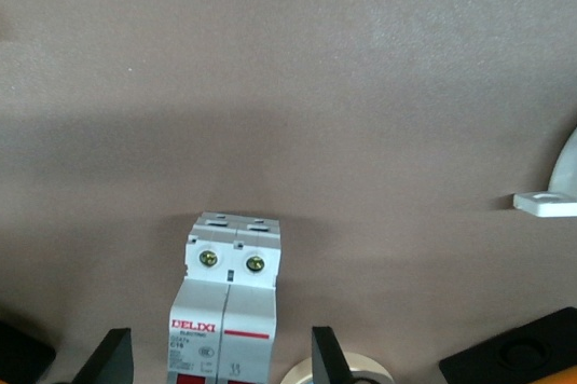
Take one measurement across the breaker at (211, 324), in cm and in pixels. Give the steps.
Actual span: about 3.5 cm
Opposite edges: (169, 318), (274, 333)
Span in pixels = sqrt((274 - 169)^2 + (333 - 318)^2) = 106 px
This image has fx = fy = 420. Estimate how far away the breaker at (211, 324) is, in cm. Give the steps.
Depth = focal length * actual span / span in pixels = 420 * 3.5 / 106 = 13.9 cm
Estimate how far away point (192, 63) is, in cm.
18.0
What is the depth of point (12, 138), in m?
0.194
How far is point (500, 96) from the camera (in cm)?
17.5
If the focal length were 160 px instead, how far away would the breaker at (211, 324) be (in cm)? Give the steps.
Depth = focal length * actual span / span in pixels = 160 * 3.5 / 106 = 5.3 cm
